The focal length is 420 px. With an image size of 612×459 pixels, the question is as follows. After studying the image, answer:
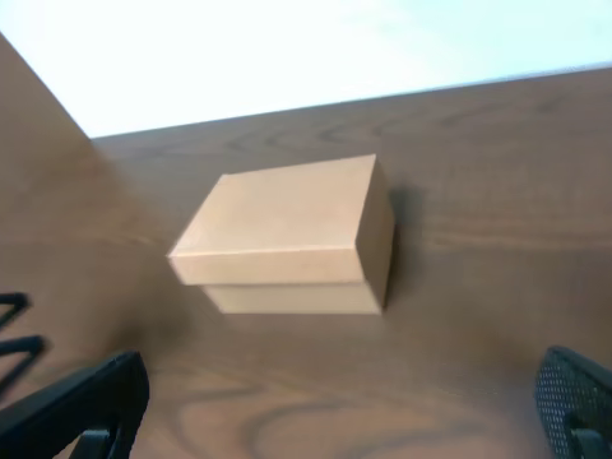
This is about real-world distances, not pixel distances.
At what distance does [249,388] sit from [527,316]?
0.877 feet

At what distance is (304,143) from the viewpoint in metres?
0.692

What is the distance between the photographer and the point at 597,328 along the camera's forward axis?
32.1cm

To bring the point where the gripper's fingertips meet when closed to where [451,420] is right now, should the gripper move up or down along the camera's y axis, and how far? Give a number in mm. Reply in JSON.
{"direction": "down", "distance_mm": 116}

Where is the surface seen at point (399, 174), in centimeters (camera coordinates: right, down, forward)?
(12.7, -7.5, 55.0)

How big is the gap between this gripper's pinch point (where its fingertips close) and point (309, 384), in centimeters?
31.0

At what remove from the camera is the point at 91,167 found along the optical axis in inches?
37.34

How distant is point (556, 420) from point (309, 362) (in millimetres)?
335

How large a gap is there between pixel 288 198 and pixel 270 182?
45 millimetres

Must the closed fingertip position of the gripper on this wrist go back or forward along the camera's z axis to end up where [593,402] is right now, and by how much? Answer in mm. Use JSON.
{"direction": "back", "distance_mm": 25}

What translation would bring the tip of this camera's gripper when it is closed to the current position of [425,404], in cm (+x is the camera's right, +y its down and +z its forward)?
(9.1, 10.9, 23.8)

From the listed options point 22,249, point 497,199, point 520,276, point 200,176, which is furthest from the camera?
point 22,249

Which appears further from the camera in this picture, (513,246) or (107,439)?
(513,246)

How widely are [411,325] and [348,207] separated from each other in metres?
0.128

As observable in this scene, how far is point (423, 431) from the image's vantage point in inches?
12.57

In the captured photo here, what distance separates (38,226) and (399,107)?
2.336 ft

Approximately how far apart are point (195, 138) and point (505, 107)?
0.587 m

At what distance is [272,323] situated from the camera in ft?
1.483

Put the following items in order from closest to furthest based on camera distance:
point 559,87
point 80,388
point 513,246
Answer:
point 80,388 < point 513,246 < point 559,87

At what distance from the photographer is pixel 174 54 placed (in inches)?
32.44

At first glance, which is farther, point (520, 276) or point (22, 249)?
point (22, 249)

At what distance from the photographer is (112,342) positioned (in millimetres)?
522

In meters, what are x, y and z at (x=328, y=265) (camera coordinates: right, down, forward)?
(0.020, 0.031, 0.359)

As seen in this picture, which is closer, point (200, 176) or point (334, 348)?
point (334, 348)

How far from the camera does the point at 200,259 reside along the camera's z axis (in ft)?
1.330

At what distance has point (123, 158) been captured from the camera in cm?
92.0

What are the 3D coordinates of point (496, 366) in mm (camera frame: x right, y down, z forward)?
(158, 114, 332)
